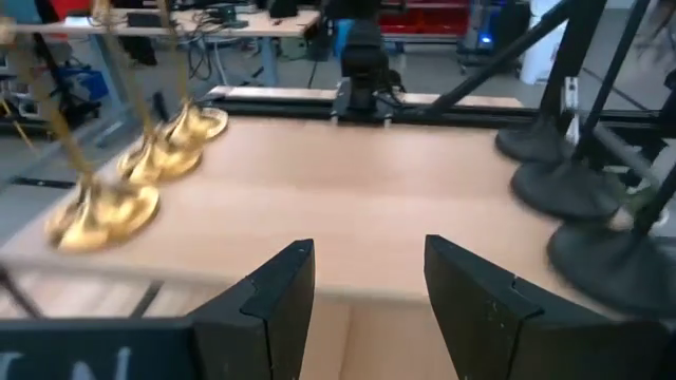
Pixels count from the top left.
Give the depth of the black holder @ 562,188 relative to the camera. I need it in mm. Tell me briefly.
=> The black holder @ 562,188 sits 235 mm from the camera.
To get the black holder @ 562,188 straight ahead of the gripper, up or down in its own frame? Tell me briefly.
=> It's down in the gripper's frame.
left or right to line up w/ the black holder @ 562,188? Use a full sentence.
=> To center on the black holder @ 562,188, the arm must translate right.
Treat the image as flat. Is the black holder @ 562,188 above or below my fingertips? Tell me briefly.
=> The black holder @ 562,188 appears above the fingertips in the image.
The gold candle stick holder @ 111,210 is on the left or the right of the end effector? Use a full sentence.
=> To line up with the gold candle stick holder @ 111,210, the gripper must shift left.
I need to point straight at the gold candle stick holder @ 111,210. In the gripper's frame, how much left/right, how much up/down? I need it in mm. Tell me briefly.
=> Move 158 mm to the left and 30 mm down.
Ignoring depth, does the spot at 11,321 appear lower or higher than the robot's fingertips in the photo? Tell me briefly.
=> In the photo, the spot at 11,321 appears lower than the robot's fingertips.
